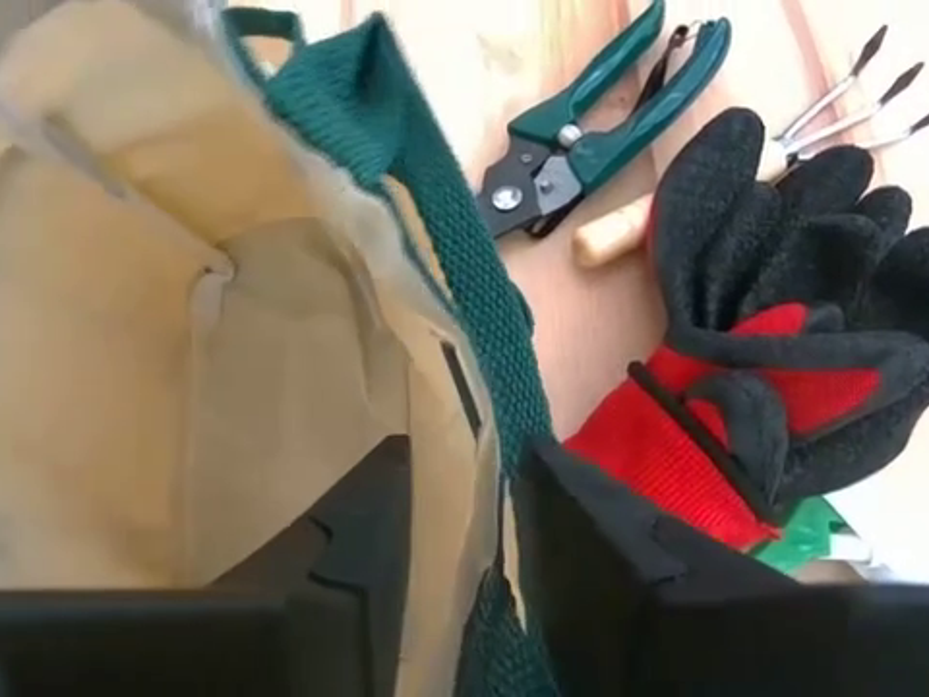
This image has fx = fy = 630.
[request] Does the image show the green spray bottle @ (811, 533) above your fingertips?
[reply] No.
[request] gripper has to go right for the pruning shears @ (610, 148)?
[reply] yes
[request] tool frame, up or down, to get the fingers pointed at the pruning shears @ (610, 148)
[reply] In gripper coordinates, the vertical direction toward the pruning shears @ (610, 148) is up.
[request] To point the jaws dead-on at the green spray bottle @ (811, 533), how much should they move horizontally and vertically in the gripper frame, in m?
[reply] It's 0.119 m to the right and 0.069 m down in the gripper's frame.
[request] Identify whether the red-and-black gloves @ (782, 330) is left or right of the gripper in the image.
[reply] From what I can see, right.
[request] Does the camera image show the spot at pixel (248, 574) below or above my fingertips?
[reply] In the camera image, the spot at pixel (248, 574) is below the fingertips.
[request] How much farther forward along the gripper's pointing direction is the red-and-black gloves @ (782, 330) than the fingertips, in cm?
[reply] About 8.6 cm.
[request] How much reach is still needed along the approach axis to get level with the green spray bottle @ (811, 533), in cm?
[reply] I'd say 7.2 cm.
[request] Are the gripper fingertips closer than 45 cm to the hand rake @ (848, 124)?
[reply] yes
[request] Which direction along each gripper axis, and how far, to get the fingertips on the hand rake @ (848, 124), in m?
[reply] Measured from the fingertips in the end effector's frame, the hand rake @ (848, 124) lies 0.177 m to the right, 0.053 m up and 0.188 m forward.
